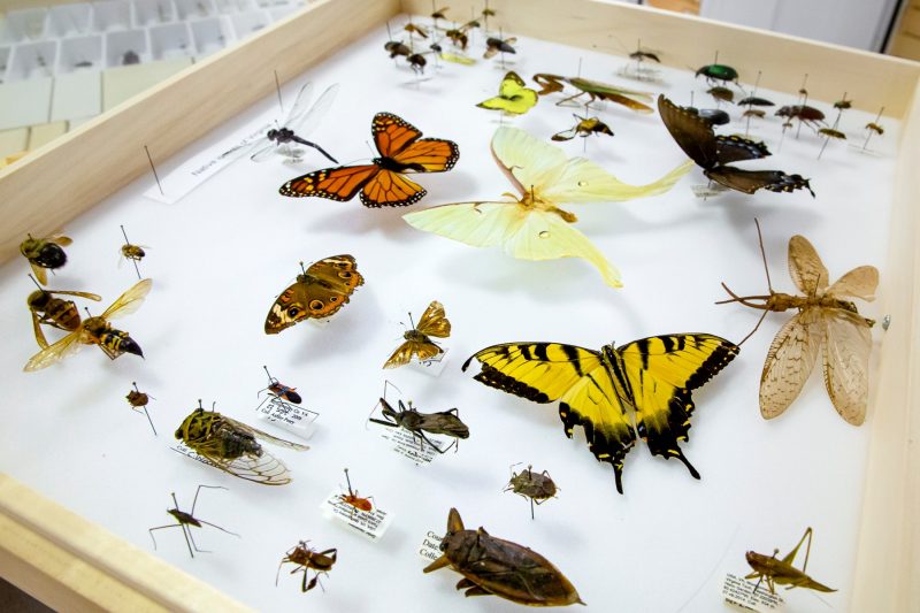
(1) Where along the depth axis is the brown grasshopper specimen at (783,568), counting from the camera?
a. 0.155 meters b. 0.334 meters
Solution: b.
